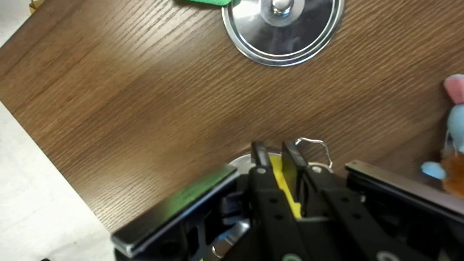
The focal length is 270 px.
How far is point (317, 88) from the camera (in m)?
0.227
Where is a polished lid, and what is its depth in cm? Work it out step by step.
Position in the image: (284, 34)
Edge pixels: (227, 33), (334, 33)
Size in the image = 334 - 227 = 107 px
True size ≈ 8.7 cm
Depth = focal length * true size / size in the image = 270 * 8.7 / 107 = 22.0 cm
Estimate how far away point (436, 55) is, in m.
0.208
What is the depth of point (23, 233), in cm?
129.1
